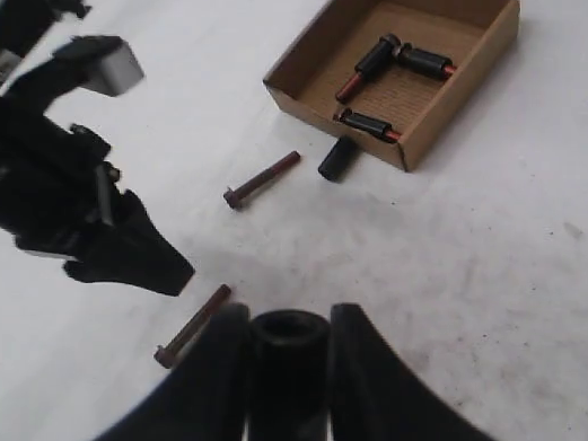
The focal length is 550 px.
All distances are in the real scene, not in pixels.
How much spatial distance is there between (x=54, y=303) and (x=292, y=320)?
44.2cm

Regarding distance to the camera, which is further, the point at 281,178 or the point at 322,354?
the point at 281,178

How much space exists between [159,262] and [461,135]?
25.0cm

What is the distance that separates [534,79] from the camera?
428 millimetres

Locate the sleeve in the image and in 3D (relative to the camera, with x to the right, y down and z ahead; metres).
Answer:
(288, 395), at (-0.001, 0.033, 0.107)

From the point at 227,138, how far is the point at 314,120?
0.10 meters

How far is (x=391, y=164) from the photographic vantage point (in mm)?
436

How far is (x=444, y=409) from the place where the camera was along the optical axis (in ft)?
0.26

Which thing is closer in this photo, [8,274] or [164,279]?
[164,279]

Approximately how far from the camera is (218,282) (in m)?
0.45

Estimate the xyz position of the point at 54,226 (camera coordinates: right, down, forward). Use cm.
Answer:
(-12.6, 0.3, 29.2)

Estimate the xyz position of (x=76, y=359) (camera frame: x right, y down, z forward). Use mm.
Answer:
(-178, 113, 461)

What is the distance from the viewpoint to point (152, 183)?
52.7 centimetres

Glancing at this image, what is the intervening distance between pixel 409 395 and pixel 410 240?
1.074 ft

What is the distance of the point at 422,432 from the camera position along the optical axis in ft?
0.24

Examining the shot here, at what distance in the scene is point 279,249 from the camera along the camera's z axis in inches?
17.30

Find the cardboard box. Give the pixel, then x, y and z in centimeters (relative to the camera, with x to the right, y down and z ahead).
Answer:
(467, 80), at (13.3, -10.7, 41.9)

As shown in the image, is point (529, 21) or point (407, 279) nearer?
point (407, 279)

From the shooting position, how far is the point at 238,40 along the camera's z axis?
1.914ft
